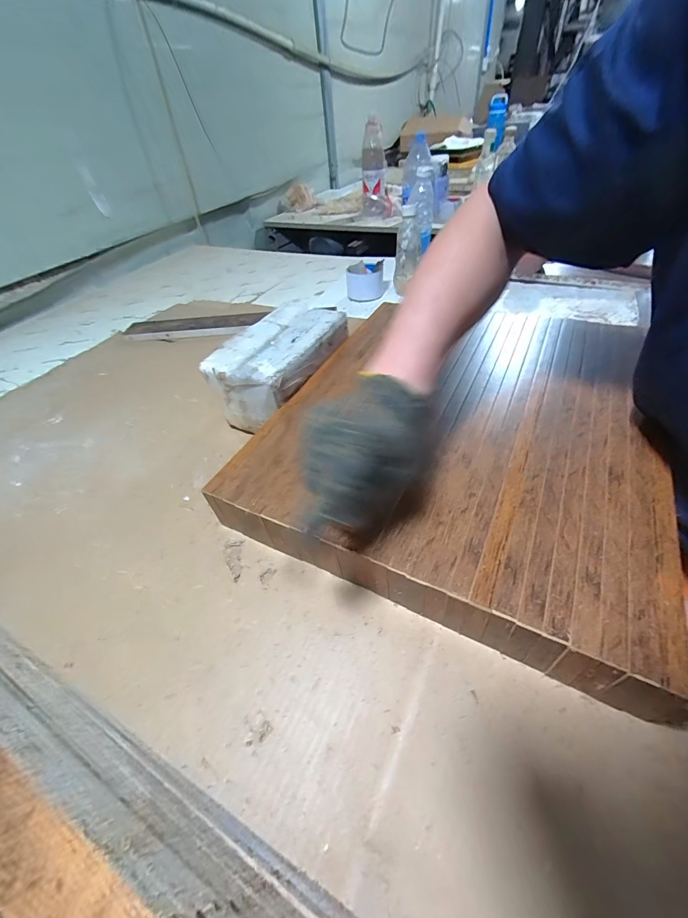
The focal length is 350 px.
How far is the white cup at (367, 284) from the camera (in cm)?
79.0
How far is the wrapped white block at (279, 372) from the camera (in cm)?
52.2
